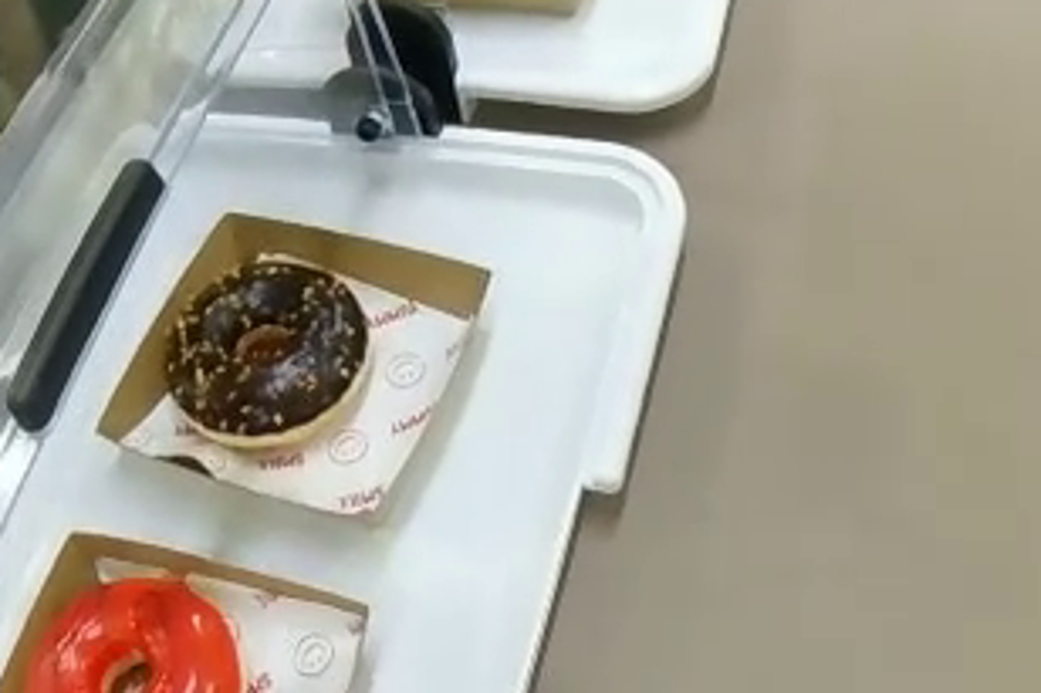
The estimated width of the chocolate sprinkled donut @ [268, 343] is 91 millimetres.
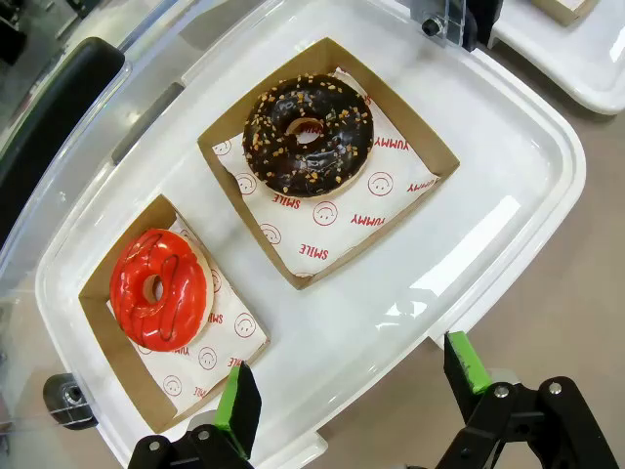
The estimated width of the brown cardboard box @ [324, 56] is 137 millimetres.
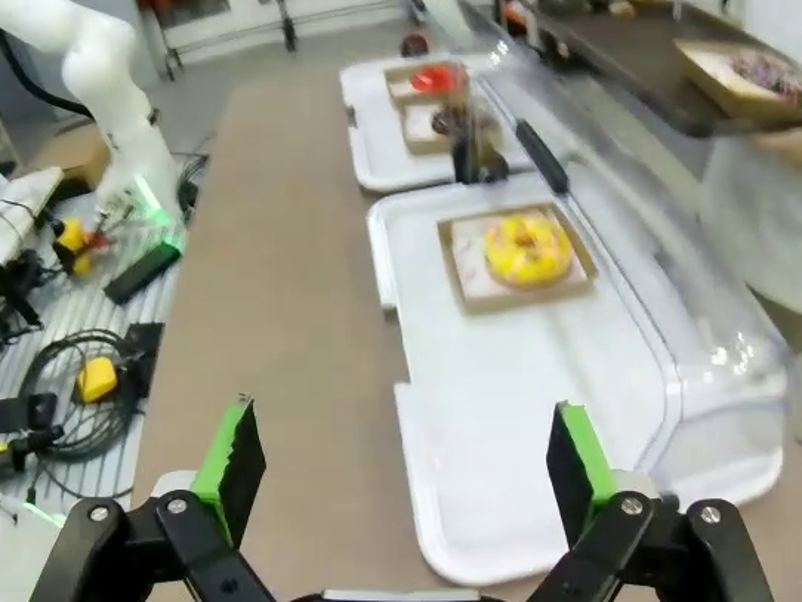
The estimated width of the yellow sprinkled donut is 90 millimetres.
